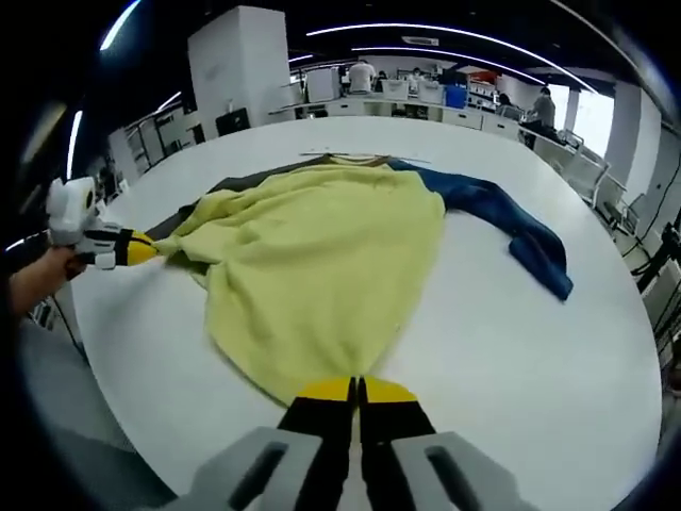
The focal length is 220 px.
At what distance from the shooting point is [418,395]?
0.123m

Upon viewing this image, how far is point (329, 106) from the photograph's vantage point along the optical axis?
1.825 m

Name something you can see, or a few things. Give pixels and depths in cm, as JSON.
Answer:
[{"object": "grey sleeve", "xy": [223, 182], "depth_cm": 36.5}, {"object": "round white table", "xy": [532, 362], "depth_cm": 12.3}, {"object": "blue sleeve", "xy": [511, 224], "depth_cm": 22.1}, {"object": "yellow garment", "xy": [319, 254], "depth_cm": 19.1}]

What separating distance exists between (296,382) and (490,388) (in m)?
0.129

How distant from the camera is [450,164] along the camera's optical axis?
380mm

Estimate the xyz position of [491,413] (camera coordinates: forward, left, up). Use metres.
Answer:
(0.106, -0.091, -0.093)

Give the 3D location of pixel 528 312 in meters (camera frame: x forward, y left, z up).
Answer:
(0.154, -0.157, -0.035)

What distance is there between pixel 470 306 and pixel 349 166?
0.280 meters

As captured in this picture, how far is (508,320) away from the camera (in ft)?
0.498

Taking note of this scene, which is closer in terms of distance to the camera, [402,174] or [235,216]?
[235,216]

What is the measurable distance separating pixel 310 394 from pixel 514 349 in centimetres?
15.2

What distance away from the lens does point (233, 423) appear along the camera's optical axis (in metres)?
0.111

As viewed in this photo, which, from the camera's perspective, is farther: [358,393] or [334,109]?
[334,109]

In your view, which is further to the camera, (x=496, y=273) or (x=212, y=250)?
(x=212, y=250)

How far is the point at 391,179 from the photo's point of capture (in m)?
0.300

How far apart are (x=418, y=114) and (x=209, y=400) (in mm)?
5176

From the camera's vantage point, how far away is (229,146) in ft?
2.304

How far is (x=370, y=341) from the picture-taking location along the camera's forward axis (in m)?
0.136
